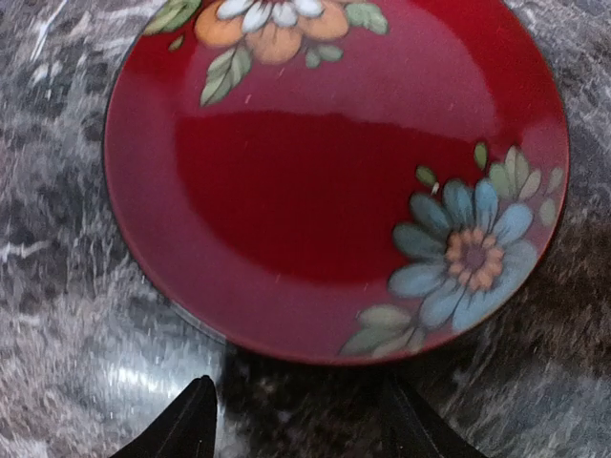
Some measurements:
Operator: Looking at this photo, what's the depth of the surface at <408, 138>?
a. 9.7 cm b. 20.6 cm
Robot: a
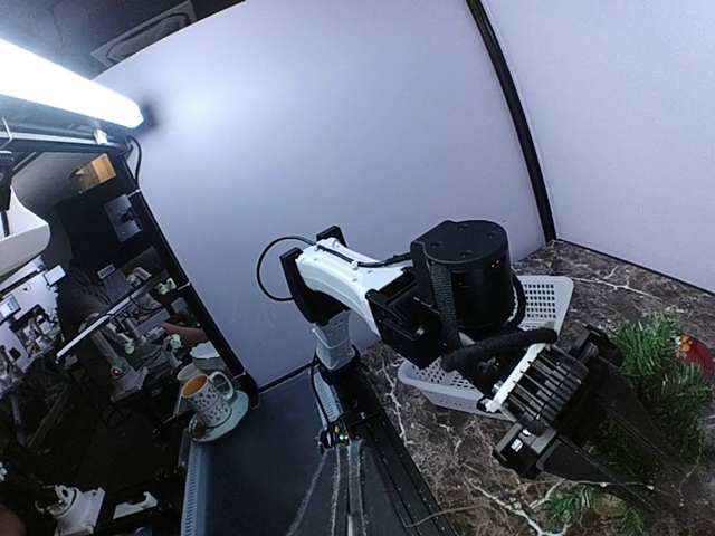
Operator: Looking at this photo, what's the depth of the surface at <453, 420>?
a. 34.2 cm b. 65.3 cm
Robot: b
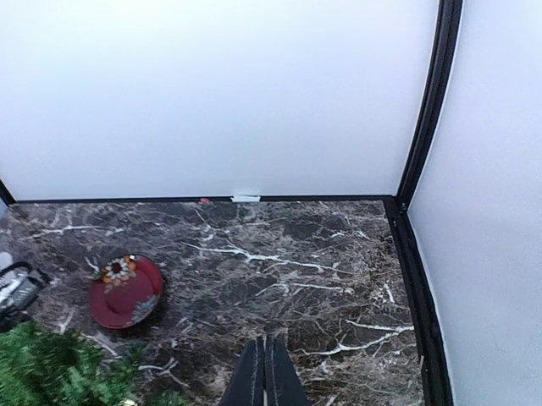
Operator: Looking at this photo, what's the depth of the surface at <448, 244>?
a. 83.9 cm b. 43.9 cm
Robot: b
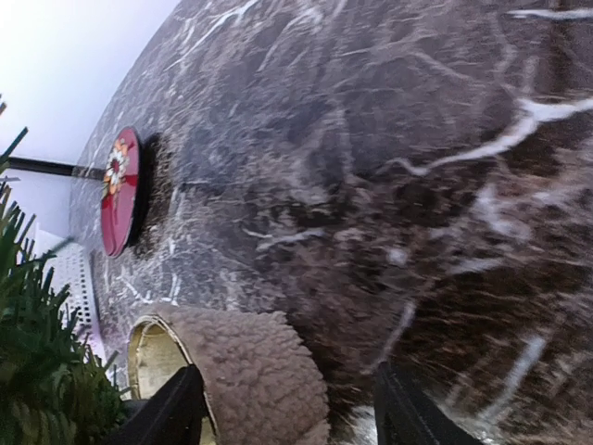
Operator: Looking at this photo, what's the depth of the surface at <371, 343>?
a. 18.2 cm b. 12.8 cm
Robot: b
